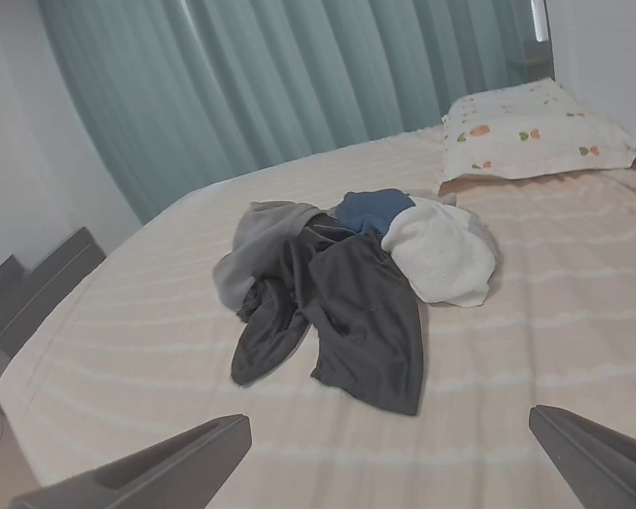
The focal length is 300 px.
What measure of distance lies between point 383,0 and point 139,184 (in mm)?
2382

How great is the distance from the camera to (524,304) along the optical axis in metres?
0.304

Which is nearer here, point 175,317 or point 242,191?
point 175,317

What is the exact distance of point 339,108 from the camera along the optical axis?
1.532 metres

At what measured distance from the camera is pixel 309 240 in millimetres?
502

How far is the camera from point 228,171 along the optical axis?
6.810 feet

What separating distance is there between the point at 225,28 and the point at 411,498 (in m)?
2.028

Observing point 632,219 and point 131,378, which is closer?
point 632,219

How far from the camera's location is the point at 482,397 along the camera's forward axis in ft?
0.803

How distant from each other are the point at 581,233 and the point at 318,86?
4.912 feet

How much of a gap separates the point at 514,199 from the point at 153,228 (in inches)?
61.13

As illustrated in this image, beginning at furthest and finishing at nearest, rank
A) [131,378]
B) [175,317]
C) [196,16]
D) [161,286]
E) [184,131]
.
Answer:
1. [184,131]
2. [196,16]
3. [161,286]
4. [175,317]
5. [131,378]

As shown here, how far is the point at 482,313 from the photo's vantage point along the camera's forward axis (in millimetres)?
325

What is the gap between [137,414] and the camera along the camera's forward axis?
43.8cm

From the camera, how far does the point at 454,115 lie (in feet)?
2.833

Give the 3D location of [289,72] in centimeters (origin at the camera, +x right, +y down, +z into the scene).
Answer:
(-18.2, -97.3, 150.9)

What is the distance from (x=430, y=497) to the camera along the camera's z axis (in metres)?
0.196

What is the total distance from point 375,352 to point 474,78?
4.836 ft

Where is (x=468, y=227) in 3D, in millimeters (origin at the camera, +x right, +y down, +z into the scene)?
(201, -37, 372)

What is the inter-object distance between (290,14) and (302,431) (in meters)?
1.729

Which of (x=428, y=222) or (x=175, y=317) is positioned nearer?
(x=428, y=222)

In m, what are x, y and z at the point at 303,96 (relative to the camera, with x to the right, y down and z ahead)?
(-0.101, -0.859, 1.564)

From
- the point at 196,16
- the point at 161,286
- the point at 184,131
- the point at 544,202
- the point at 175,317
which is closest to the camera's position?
the point at 544,202
